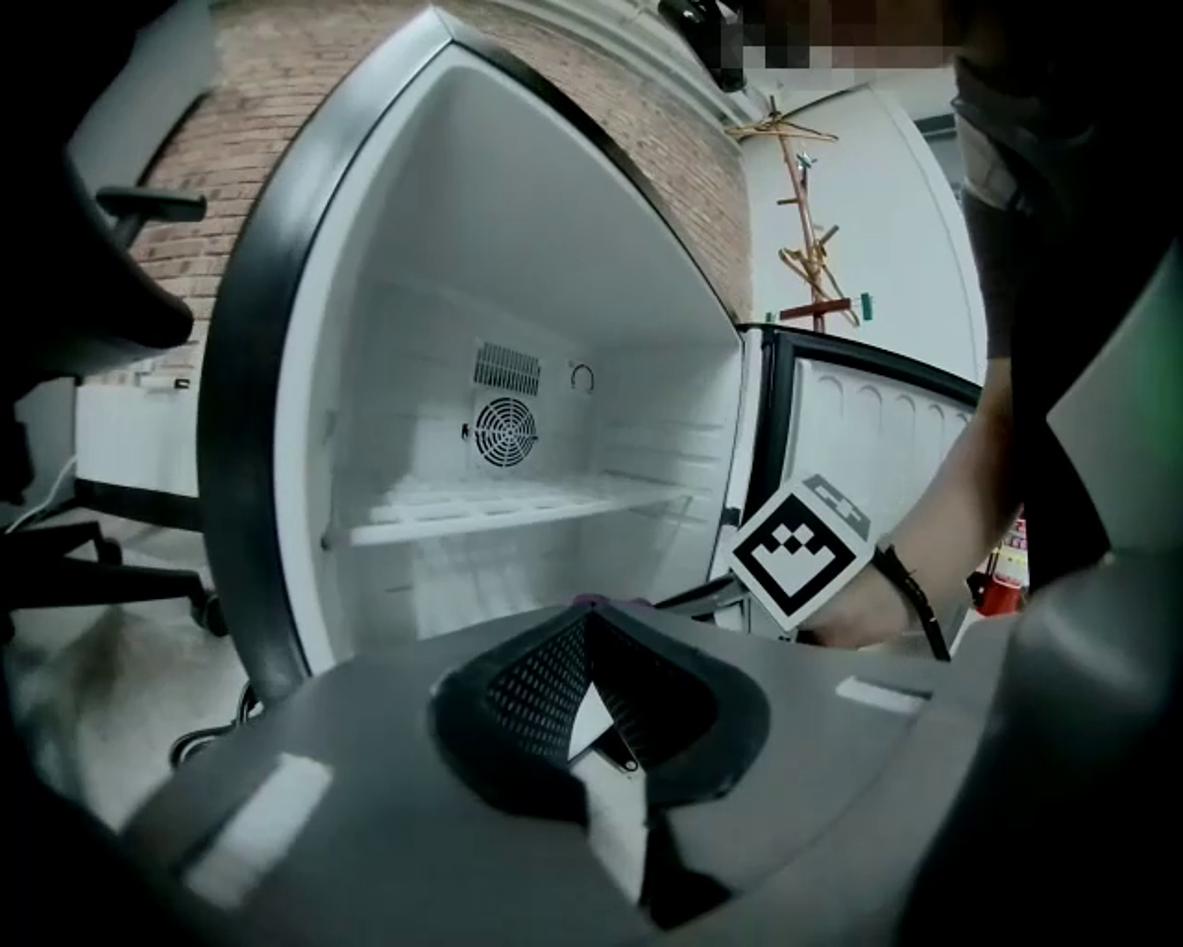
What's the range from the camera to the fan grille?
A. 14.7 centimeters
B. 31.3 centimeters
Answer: B
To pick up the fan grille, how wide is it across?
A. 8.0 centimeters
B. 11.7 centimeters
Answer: A
